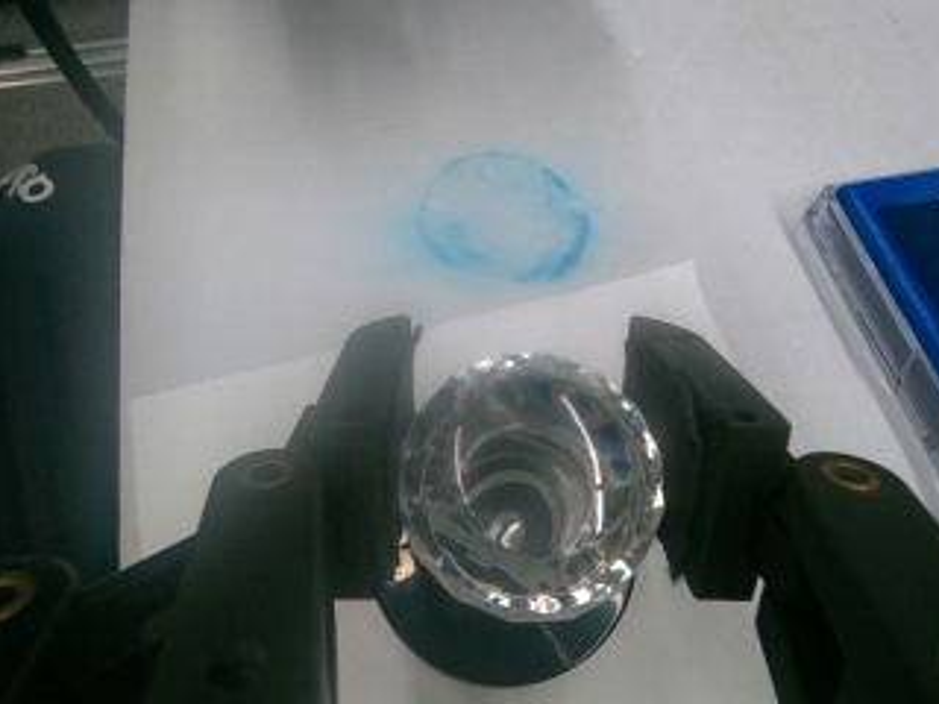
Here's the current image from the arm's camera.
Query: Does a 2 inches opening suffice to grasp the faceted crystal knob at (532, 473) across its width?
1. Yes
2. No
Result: 1. Yes
